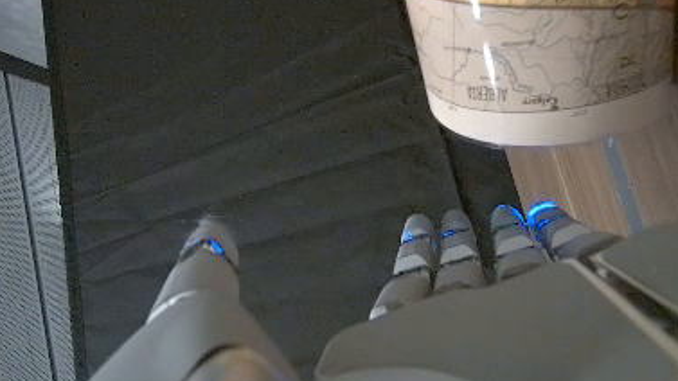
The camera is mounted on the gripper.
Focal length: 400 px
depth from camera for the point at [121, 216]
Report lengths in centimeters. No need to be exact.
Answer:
Roughly 80 cm.
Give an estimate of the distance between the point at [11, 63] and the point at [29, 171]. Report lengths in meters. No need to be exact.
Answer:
Roughly 0.40 m.
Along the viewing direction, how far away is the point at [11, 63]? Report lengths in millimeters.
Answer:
Roughly 1552 mm.
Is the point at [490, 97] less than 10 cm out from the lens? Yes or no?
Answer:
No.
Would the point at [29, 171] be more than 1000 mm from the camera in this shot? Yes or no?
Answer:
Yes.
